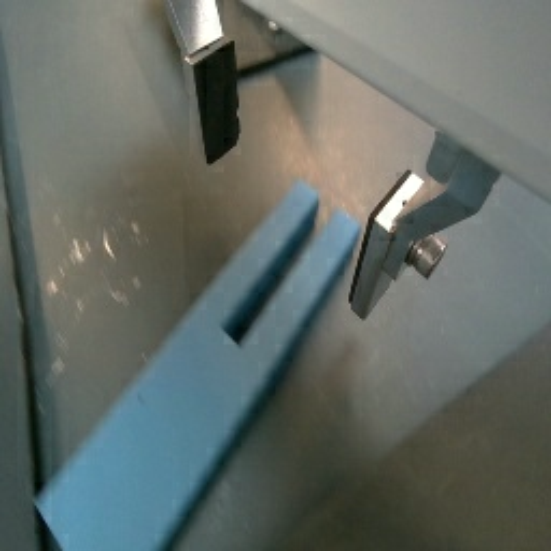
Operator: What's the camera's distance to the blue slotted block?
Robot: 4.5 inches
